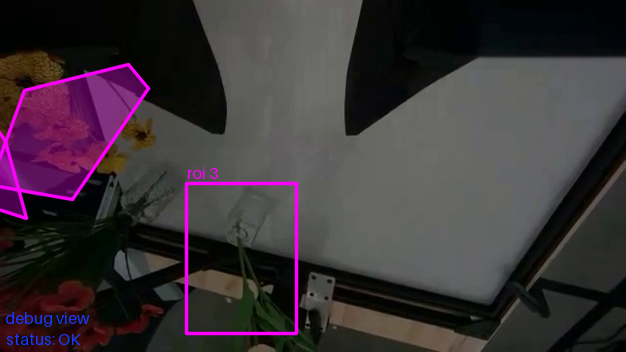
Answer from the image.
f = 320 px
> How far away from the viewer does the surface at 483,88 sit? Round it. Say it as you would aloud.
fifteen inches
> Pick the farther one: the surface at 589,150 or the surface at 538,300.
the surface at 538,300
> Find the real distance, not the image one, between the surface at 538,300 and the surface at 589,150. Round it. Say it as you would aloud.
ten inches
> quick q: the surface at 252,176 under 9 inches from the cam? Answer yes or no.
no
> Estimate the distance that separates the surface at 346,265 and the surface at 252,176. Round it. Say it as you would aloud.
ten inches
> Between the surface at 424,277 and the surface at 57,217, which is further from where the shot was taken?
the surface at 57,217
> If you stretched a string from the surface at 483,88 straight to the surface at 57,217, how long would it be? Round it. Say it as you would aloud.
thirty-three inches
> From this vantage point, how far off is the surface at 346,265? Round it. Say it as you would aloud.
twenty-four inches
